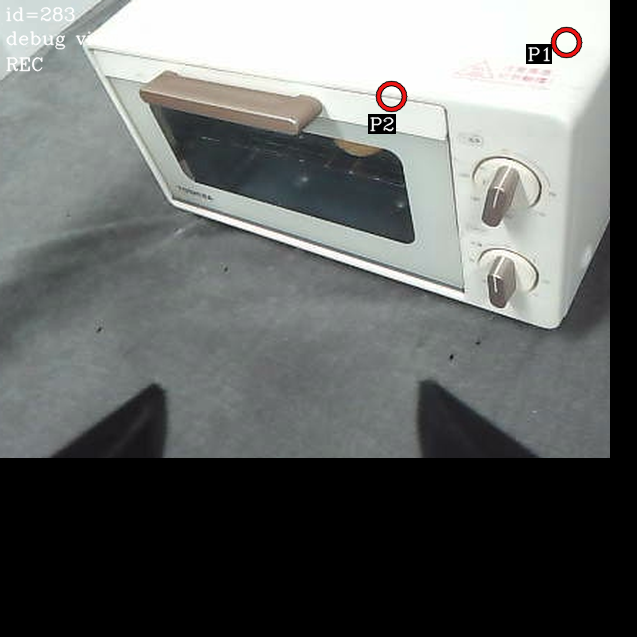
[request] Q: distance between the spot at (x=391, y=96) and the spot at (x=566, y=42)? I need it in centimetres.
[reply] 9.2 cm
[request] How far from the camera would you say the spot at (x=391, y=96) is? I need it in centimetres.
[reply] 35.8 cm
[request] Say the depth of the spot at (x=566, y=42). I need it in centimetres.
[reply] 34.1 cm
